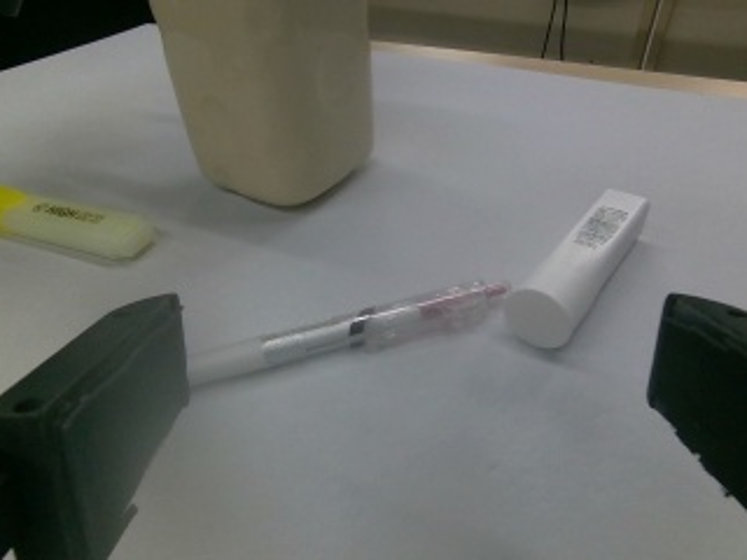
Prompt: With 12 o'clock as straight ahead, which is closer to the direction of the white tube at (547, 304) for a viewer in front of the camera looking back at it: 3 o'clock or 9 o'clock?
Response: 9 o'clock

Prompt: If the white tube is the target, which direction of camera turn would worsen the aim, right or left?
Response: left

